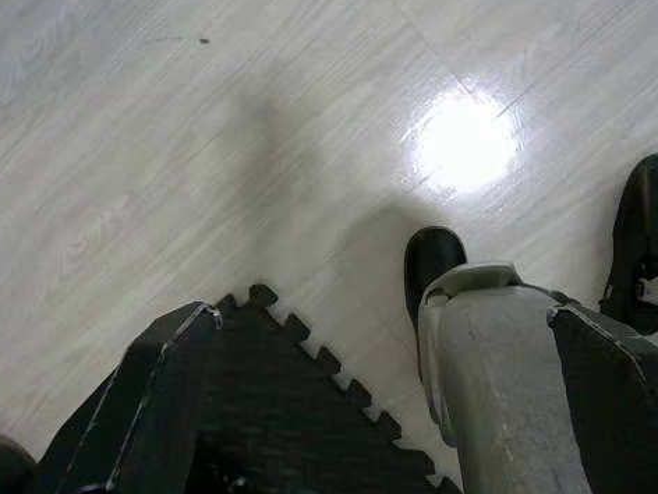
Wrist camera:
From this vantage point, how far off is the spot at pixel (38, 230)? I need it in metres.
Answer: Approx. 0.678 metres
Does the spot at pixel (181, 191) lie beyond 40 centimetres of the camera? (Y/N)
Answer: Y
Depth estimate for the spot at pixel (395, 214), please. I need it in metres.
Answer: Approx. 0.625 metres
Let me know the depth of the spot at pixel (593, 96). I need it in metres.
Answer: Approx. 0.580 metres
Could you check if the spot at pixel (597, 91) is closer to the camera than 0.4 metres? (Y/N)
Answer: N
